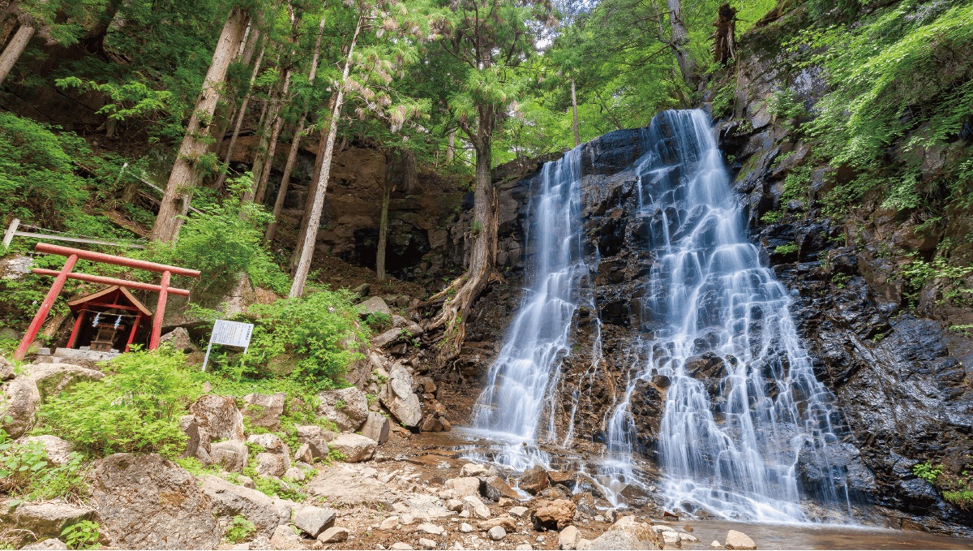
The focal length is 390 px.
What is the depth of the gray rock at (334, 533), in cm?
363.2
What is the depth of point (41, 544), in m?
2.539
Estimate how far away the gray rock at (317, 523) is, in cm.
367.6
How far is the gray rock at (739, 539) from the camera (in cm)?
455.1
